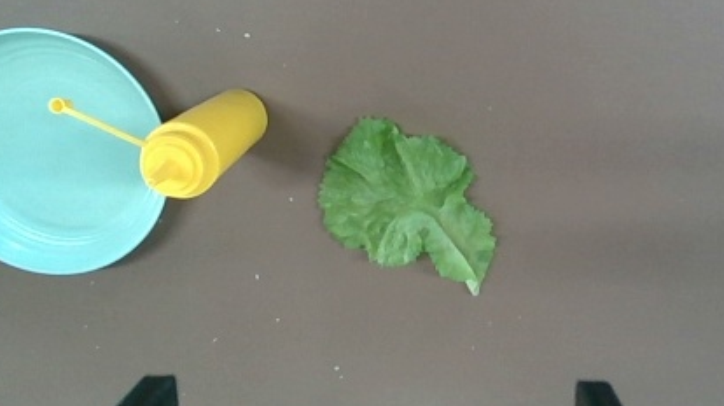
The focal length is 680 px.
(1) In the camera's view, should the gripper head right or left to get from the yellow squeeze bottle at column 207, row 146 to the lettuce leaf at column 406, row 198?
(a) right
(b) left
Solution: a
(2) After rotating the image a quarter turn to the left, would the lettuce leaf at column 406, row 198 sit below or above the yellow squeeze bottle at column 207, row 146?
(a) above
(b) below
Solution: a
